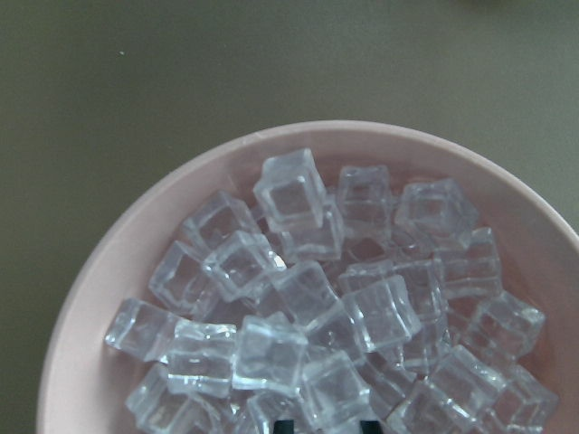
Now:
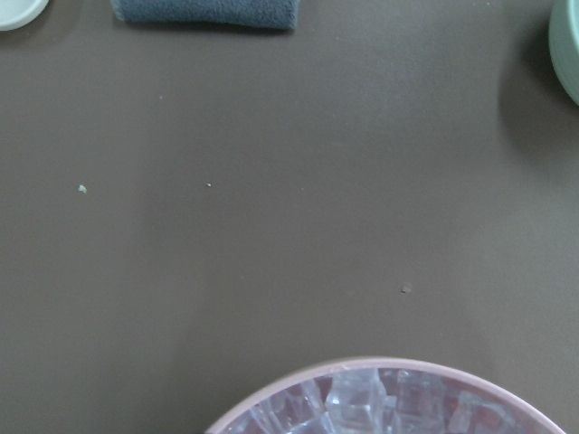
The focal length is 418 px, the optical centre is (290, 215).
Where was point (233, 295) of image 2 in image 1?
[161, 165]
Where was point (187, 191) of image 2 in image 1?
[97, 61]
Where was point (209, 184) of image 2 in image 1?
[121, 52]
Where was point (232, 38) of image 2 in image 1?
out of view
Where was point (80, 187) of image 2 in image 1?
out of view
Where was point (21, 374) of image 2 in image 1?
out of view
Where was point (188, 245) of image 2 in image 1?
[105, 119]
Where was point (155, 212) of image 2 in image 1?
[64, 88]
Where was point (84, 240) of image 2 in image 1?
out of view
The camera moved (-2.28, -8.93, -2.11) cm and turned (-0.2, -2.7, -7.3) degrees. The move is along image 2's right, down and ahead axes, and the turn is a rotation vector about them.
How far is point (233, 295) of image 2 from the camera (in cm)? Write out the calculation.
Match in image 1: (161, 165)
Lens distortion: small
Without the rotation = (161, 165) rotated by (0.2, 2.7, 7.3) degrees = (190, 150)
Parallax in y = 150 - 295 = -145 px
Pixels from centre = 150 - 215 = -65 px
Depth = (focal length * move down - pixels from centre * move ahead) / parallax = (418 * (-8.93) - (-65) * (-2.11)) / (-145) = (-3732.74 - 137.15) / (-145) = -3869.89 / (-145) = 26.7 cm
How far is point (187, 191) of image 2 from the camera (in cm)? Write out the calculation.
Match in image 1: (97, 61)
Lens distortion: small
Without the rotation = (97, 61) rotated by (0.2, 2.7, 7.3) degrees = (141, 41)
Parallax in y = 41 - 191 = -150 px
Pixels from centre = 41 - 215 = -174 px
Depth = (focal length * move down - pixels from centre * move ahead) / parallax = (418 * (-8.93) - (-174) * (-2.11)) / (-150) = (-3732.74 - 367.14) / (-150) = -4099.88 / (-150) = 27.3 cm
